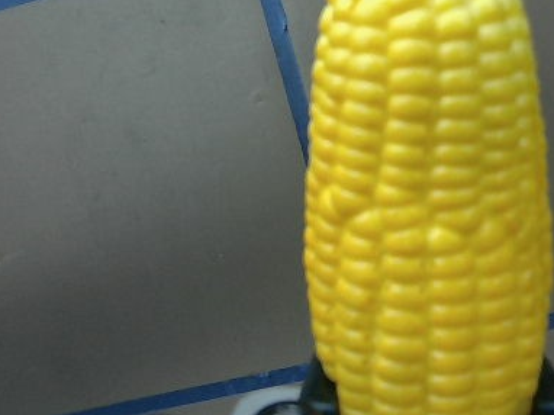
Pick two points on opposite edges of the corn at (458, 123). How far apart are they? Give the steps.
True size ≈ 3.8 cm
Edge pixels: (311, 123), (541, 123)
Size in pixels = 541 − 311 = 230 px
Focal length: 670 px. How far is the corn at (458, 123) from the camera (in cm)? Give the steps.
Depth = focal length × true size / size in pixels = 670 × 3.8 / 230 = 11.1 cm
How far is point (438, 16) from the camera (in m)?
0.10
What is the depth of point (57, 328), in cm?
38.3
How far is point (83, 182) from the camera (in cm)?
36.7
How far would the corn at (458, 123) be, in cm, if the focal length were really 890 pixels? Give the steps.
Depth = focal length × true size / size in pixels = 890 × 3.8 / 230 = 14.7 cm
